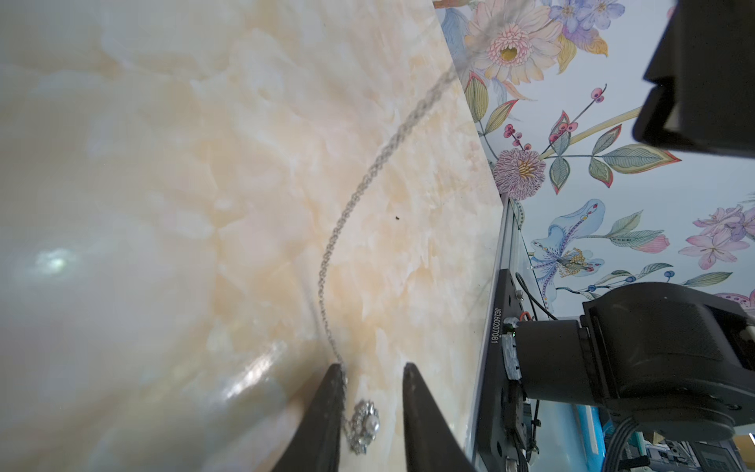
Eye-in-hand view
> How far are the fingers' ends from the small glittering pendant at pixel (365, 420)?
1.0 in
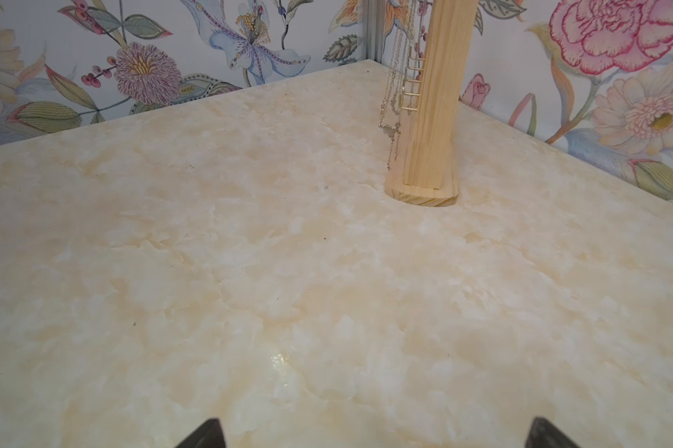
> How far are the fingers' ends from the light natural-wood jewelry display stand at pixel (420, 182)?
12.1 in
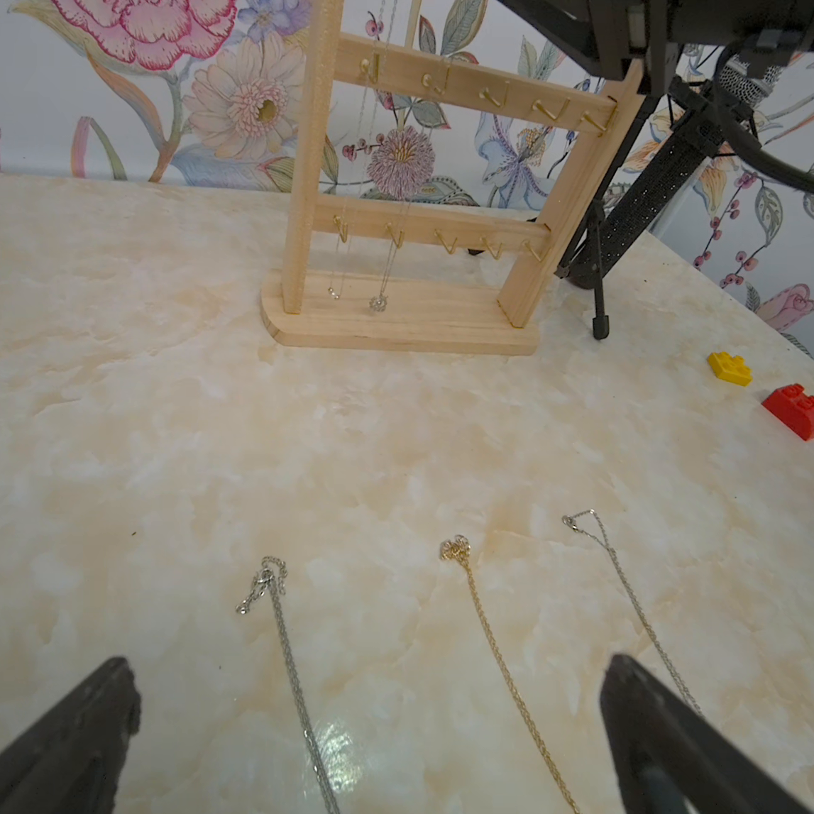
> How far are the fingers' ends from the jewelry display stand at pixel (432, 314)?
13.9 in
